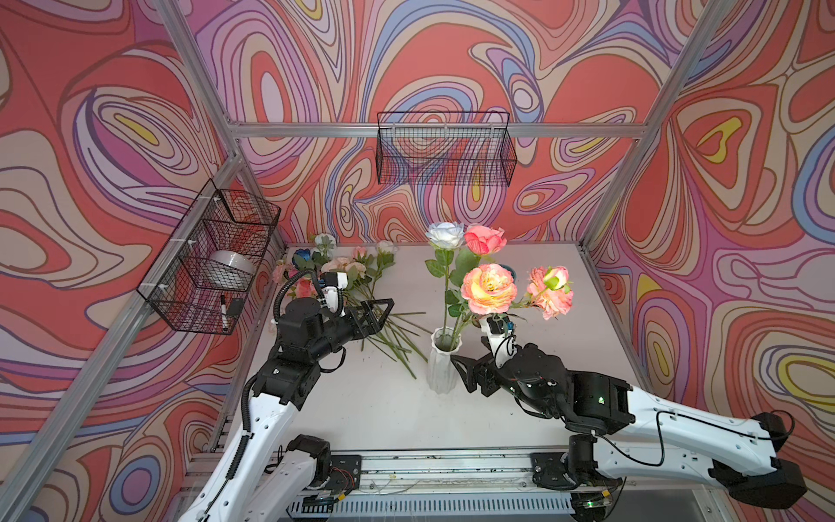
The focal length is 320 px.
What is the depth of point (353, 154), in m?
1.007
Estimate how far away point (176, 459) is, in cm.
71.2
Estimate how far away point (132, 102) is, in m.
0.626
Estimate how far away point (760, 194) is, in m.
0.633
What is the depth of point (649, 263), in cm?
93.4
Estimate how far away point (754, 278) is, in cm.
63.9
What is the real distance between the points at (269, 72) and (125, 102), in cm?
34.0
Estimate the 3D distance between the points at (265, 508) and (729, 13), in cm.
134.9
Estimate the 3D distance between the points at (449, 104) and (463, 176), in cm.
24.0
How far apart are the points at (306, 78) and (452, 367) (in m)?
0.829
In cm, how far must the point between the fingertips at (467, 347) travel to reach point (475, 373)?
9.7
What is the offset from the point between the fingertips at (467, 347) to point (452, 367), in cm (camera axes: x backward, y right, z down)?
-7.4, -2.3, 6.2
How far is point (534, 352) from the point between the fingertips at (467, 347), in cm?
20.1
